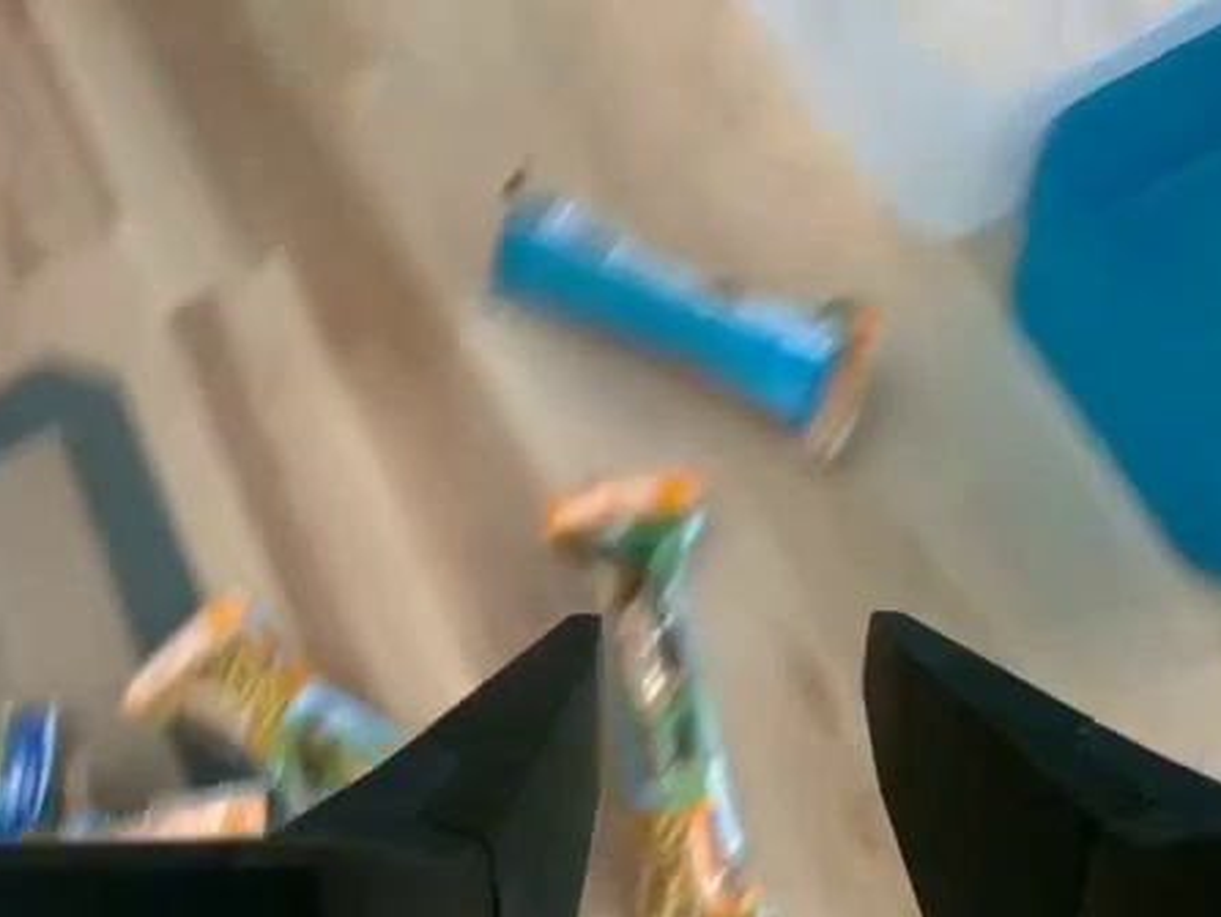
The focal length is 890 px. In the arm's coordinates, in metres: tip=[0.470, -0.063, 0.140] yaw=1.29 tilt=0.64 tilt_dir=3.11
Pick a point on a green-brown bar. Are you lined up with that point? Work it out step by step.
Green-brown bar: pixel (663, 718)
Spot straight below the gripper: (781, 691)
Offset right in the image ~ -0.028 m
Offset up in the image ~ -0.007 m
Image right, in the arm's axes = (cos(yaw), sin(yaw)) = (cos(1.29), sin(1.29)) = (0.277, 0.961)
Image up, in the arm's axes = (-sin(yaw), cos(yaw)) = (-0.961, 0.277)
Move = offset right * image right + offset up * image up = -0.028 * (0.277, 0.961) + (-0.007) * (-0.961, 0.277) = (-0.001, -0.029) m
New position = tip + move = (0.470, -0.063) + (-0.001, -0.029) = (0.469, -0.092) m
Distance to move = sqrt((-0.001)**2 + (-0.029)**2) = 0.029 m
Lined up (within 0.02 m)? 0.029 >= 0.02, so no
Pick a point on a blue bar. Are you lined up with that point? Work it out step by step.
Blue bar: pixel (677, 288)
Spot straight below the gripper: (781, 691)
Offset right in the image ~ -0.024 m
Offset up in the image ~ 0.109 m
Image right, in the arm's axes = (cos(yaw), sin(yaw)) = (cos(1.29), sin(1.29)) = (0.277, 0.961)
Image up, in the arm's axes = (-sin(yaw), cos(yaw)) = (-0.961, 0.277)
Move = offset right * image right + offset up * image up = -0.024 * (0.277, 0.961) + 0.109 * (-0.961, 0.277) = (-0.111, 0.007) m
New position = tip + move = (0.470, -0.063) + (-0.111, 0.007) = (0.359, -0.056) m
Distance to move = sqrt((-0.111)**2 + 0.007**2) = 0.111 m
Lined up (within 0.02 m)? 0.111 >= 0.02, so no
